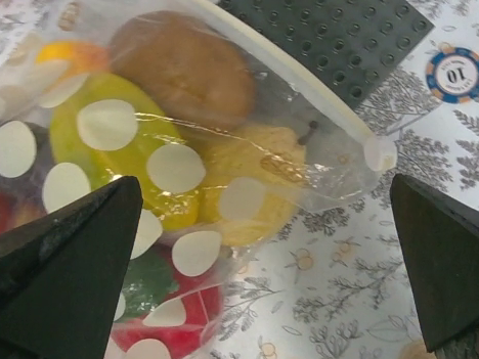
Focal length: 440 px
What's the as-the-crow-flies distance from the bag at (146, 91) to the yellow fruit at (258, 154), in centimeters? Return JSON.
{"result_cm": 6.6}
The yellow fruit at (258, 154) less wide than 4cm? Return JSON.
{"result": false}
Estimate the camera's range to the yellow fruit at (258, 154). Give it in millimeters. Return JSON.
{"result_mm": 230}
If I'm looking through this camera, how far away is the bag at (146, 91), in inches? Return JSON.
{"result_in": 8.9}
